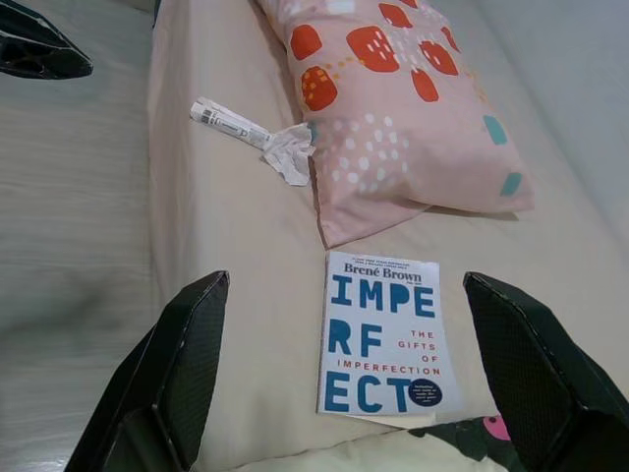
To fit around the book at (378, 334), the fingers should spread 0.15 meters.
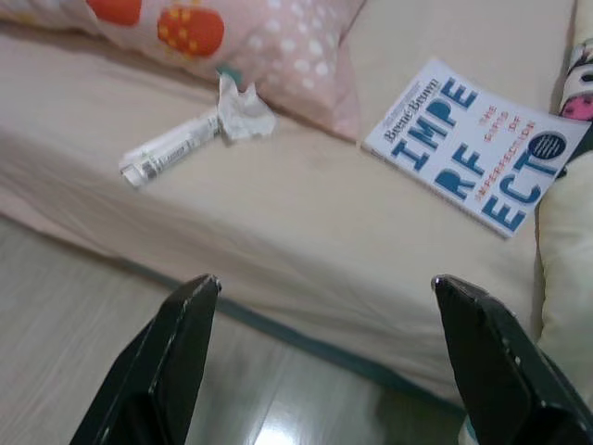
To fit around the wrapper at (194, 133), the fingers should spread 0.04 meters.
